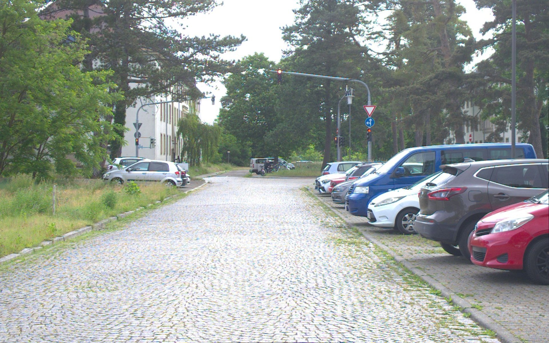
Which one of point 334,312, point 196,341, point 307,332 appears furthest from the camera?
point 334,312

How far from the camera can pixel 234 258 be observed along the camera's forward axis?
1504 cm

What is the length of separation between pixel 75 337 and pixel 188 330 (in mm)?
1027

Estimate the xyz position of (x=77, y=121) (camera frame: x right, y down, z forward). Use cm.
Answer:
(-903, -213, 4536)

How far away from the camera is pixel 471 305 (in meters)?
10.8

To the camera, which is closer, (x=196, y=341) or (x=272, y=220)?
(x=196, y=341)

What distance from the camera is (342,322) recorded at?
30.7 ft

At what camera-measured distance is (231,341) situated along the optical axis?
27.2ft

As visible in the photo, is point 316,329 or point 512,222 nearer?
point 316,329

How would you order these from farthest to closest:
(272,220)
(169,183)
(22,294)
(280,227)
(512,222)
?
(169,183) → (272,220) → (280,227) → (512,222) → (22,294)

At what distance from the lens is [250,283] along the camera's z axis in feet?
40.0

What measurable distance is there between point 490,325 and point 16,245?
9.00 metres

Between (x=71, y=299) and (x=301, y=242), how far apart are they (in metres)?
8.02

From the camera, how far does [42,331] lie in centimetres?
891

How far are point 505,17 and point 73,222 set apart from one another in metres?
29.8

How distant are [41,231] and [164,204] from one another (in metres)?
13.9

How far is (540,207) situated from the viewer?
41.4 ft

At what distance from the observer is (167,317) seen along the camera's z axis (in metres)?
9.48

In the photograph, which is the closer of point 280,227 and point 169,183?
point 280,227

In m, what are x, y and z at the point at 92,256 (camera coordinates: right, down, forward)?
(-2.91, 1.42, 15.79)

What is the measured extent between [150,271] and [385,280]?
125 inches

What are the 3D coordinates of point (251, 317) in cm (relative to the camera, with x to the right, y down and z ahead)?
(-21, 145, 953)

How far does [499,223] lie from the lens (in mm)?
12610
